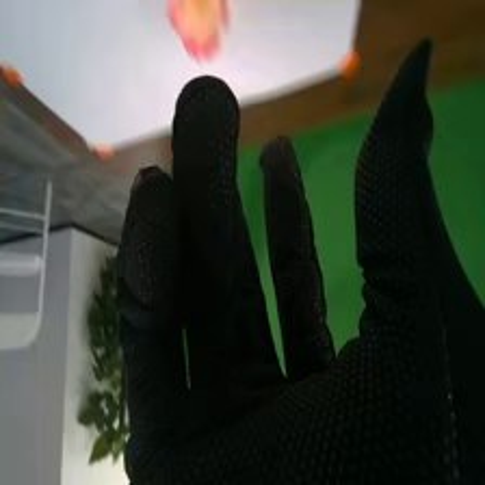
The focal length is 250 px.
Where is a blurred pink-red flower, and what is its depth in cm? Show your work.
Position in the image: (200, 22)
Edge pixels: (174, 30), (226, 30)
Apparent size = 226 - 174 = 52 px
Physical size: about 3.8 cm
Depth = focal length * physical size / apparent size = 250 * 3.8 / 52 = 18.3 cm
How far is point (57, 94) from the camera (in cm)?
23.2
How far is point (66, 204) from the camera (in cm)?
211.0
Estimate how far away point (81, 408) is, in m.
2.503
